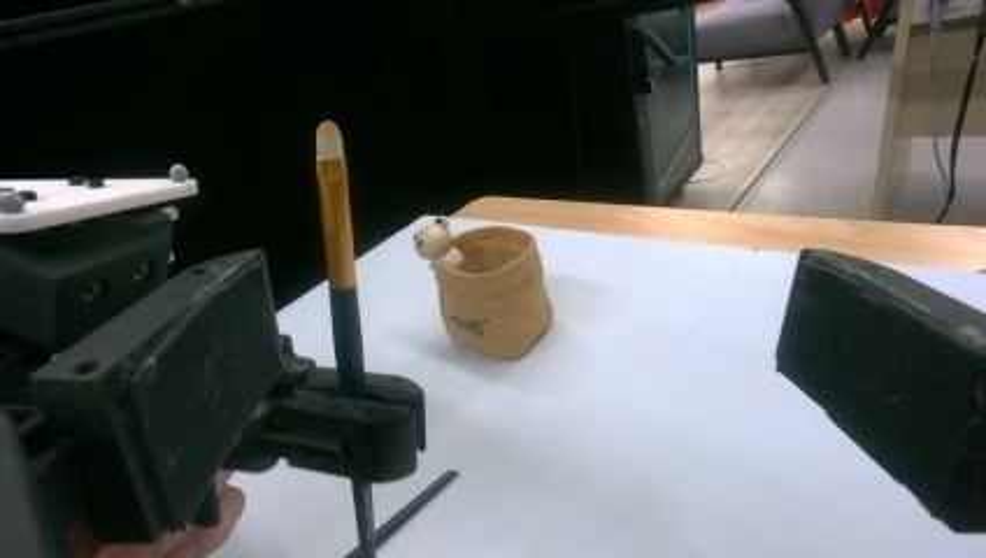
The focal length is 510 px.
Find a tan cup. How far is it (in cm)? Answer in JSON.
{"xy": [494, 305], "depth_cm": 34.5}
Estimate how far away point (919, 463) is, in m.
0.065
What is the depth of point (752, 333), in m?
0.330
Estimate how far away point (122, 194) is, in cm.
15.8
